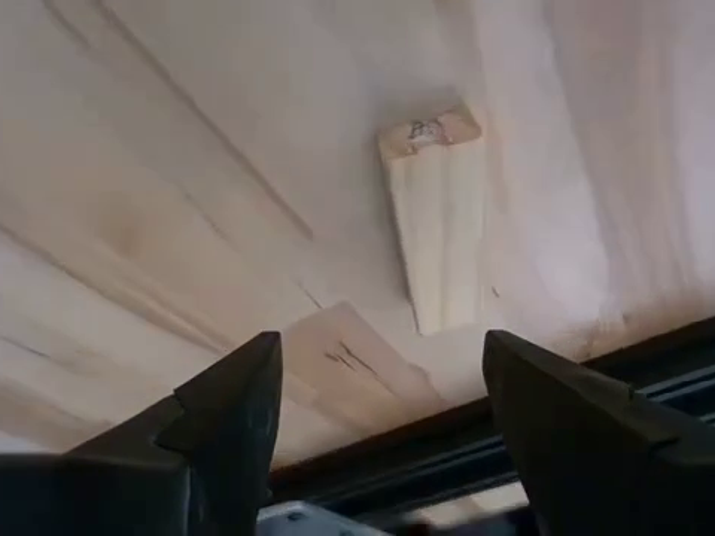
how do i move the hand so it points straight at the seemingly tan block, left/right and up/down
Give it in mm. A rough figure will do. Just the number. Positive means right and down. 15, -21
